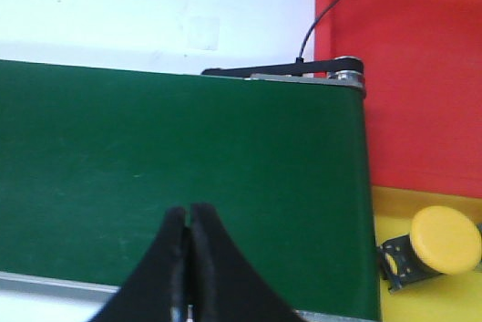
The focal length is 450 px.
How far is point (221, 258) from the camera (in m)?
0.085
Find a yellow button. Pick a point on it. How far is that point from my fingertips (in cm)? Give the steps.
Where the fingertips would meet: at (198, 241), depth ≈ 11.7 cm
Yellow button: at (446, 240), depth ≈ 24.7 cm
Ahead = object depth − fingertip depth = 24.7 − 11.7 = 13.0 cm
Right of the fingertips ≈ 13.8 cm
Down from the fingertips ≈ 3.5 cm
Total distance = √(ahead² + right² + down²) = √(13.0² + 13.8² + 3.5²) = 19.3 cm
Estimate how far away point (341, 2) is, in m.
0.437
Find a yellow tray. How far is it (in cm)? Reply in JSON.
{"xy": [434, 313], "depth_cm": 29.8}
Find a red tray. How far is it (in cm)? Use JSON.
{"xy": [410, 19], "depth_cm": 42.4}
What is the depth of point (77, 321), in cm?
30.8
